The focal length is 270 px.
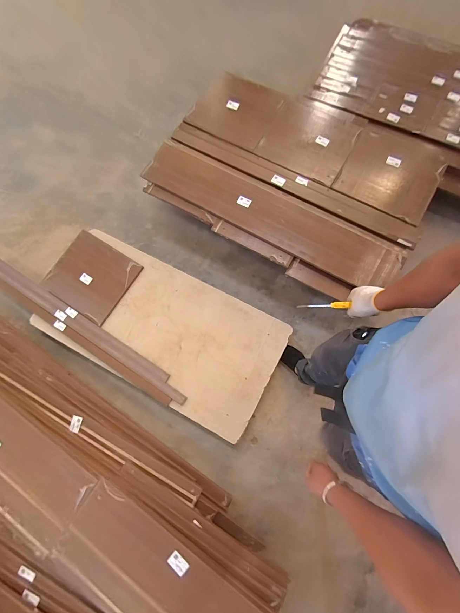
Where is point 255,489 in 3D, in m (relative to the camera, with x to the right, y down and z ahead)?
(0.117, 0.829, 1.241)

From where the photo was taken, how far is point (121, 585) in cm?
84.2

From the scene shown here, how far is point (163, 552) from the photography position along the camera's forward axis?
857mm

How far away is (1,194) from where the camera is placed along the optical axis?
5.188ft

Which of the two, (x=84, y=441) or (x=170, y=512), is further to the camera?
(x=84, y=441)

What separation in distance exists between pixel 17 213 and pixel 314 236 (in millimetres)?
1659

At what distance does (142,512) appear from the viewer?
35.40 inches

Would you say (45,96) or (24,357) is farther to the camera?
(45,96)

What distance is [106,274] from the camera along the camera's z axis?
137.6 centimetres

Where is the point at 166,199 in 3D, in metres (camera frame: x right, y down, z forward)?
(-0.302, -0.507, 1.295)

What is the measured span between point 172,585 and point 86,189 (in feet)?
6.015

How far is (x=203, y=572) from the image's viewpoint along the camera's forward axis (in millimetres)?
841

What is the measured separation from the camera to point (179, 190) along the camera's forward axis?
1271mm

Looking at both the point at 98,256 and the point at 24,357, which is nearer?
the point at 24,357

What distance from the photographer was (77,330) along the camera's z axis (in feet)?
4.355

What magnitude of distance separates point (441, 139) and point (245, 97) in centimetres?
104.1

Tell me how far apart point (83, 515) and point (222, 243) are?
4.282 ft

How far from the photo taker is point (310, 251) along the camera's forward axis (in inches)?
46.77

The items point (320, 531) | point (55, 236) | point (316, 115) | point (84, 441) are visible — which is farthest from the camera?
point (55, 236)

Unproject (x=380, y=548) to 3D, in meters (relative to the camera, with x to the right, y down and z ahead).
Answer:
(0.215, 0.347, 0.391)

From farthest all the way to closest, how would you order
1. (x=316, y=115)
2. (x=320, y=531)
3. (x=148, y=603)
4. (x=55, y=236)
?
(x=55, y=236) → (x=316, y=115) → (x=320, y=531) → (x=148, y=603)

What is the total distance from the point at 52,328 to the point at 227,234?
0.965m

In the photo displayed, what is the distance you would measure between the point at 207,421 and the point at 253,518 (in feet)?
1.590
